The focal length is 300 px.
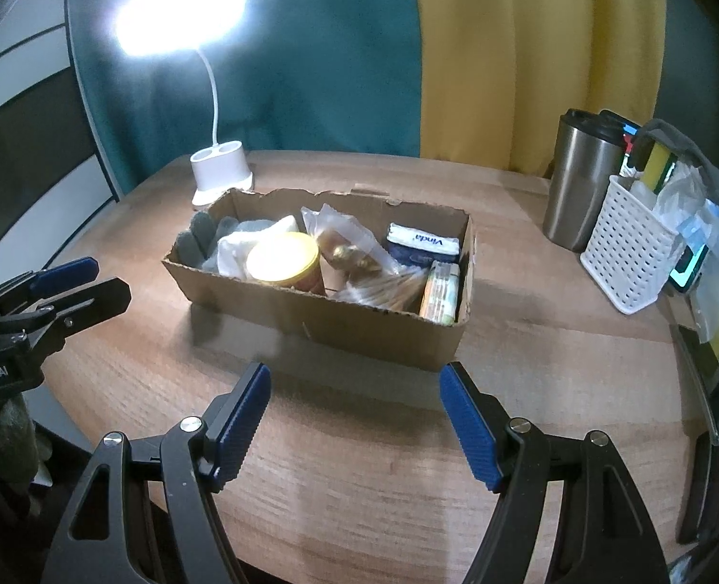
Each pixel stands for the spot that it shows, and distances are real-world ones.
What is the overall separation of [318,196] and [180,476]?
26.1cm

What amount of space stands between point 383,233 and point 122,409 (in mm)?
307

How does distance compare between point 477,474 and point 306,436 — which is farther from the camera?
point 306,436

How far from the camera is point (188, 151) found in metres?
0.60

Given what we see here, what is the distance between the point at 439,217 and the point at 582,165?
185 mm

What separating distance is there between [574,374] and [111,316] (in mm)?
325

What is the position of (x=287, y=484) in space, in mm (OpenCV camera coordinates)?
(-48, 130, 163)

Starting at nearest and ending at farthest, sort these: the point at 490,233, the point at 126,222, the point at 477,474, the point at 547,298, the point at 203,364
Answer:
1. the point at 477,474
2. the point at 203,364
3. the point at 547,298
4. the point at 490,233
5. the point at 126,222

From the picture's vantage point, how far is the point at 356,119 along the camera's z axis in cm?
46.6

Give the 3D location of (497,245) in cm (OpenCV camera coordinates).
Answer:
(16.1, -5.4, 31.5)

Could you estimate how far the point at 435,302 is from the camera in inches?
7.73

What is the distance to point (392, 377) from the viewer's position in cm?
21.6

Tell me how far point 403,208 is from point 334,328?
12.4 centimetres

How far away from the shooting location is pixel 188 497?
0.04 meters

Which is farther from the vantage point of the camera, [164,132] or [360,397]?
[164,132]

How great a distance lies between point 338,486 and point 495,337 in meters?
0.17

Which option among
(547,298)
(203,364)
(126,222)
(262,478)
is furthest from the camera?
(126,222)

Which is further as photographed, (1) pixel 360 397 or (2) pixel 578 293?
(2) pixel 578 293

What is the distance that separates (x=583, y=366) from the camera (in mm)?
200

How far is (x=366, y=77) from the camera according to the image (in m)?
0.40

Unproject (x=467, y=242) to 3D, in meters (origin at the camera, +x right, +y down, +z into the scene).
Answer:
(0.088, -0.040, 0.228)

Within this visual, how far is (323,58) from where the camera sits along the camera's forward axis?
0.38 metres

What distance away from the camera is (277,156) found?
534mm
